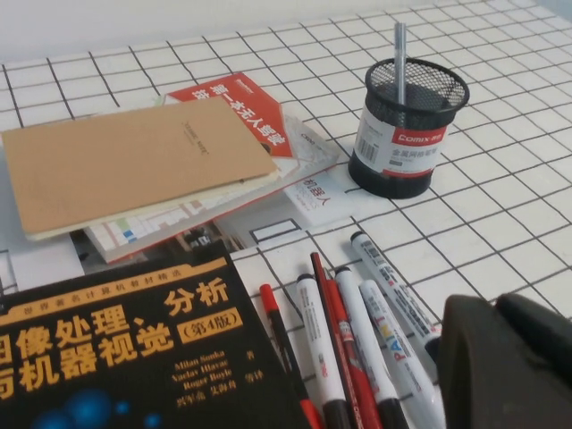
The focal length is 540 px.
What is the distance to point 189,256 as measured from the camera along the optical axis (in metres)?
0.389

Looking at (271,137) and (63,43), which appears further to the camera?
(63,43)

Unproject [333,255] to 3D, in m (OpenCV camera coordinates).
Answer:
(0.044, 0.029, 0.449)

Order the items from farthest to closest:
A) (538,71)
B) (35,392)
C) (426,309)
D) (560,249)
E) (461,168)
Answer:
(538,71), (461,168), (560,249), (426,309), (35,392)

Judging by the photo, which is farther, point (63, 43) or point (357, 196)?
point (63, 43)

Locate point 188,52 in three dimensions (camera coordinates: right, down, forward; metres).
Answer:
(-0.113, -0.206, 0.664)

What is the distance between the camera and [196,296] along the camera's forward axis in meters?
0.366

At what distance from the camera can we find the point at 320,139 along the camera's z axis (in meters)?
0.531

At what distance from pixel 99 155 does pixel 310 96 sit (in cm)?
25.8

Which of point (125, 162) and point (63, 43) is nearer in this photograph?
point (125, 162)

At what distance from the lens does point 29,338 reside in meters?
0.333

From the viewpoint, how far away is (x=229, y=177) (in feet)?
1.509

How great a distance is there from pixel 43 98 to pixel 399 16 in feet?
1.712

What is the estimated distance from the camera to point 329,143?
556 millimetres

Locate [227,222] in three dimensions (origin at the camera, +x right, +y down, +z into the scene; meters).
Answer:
(-0.045, 0.001, 0.462)

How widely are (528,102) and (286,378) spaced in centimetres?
50.6

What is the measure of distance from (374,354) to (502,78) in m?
0.489

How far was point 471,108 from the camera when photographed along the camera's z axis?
638mm

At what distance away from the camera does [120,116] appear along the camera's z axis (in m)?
0.512

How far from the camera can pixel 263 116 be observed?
21.56 inches

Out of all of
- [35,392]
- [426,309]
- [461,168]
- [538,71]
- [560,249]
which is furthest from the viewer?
[538,71]

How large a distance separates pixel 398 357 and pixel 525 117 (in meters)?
0.400

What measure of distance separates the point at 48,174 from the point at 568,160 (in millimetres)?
512
